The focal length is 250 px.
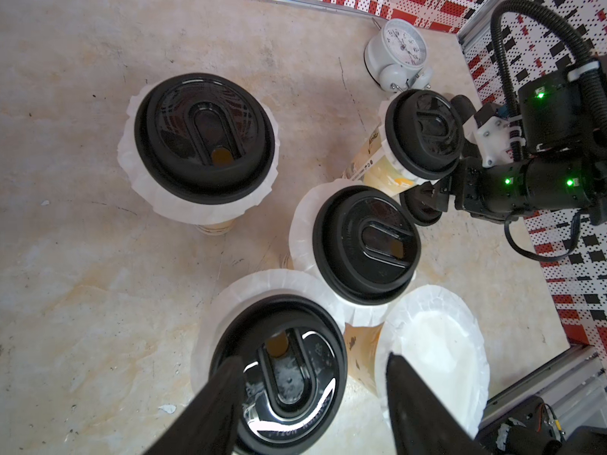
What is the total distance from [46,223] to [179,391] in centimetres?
22.3

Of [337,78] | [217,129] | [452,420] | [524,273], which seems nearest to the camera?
[452,420]

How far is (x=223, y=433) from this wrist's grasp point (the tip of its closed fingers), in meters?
0.034

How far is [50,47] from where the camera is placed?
32.7cm

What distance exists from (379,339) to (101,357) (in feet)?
0.925

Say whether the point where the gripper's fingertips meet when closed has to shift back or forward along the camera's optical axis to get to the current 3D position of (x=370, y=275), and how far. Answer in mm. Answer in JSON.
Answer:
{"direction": "forward", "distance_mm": 82}

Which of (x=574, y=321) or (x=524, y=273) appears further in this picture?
(x=574, y=321)

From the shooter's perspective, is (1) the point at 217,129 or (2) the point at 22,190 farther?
(2) the point at 22,190

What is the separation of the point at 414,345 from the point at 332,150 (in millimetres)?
307

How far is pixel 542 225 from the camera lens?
1.868 ft

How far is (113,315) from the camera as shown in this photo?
0.286m

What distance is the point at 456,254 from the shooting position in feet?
1.493

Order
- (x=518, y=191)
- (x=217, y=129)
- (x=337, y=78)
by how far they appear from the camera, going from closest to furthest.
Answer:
(x=217, y=129) → (x=518, y=191) → (x=337, y=78)

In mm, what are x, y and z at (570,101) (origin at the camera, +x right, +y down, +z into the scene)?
(239, -106, 218)

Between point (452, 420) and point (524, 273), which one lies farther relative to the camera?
point (524, 273)

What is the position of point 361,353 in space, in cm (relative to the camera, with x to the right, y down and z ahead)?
(5.1, 10.3, 22.2)

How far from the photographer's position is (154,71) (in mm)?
361

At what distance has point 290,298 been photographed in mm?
169

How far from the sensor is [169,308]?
30.3 cm

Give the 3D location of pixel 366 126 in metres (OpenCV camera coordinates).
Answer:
(0.115, -0.171, 0.456)

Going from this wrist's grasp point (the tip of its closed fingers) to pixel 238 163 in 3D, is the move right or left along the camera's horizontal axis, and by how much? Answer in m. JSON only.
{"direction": "left", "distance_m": 0.044}

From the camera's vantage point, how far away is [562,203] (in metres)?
0.242

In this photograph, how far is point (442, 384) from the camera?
0.656 ft

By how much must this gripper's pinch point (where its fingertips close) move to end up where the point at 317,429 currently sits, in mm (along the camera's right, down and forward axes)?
(4, 62, 56)

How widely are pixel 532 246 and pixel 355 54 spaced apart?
0.527 m

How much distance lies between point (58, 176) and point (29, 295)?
122mm

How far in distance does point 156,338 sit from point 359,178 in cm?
29.0
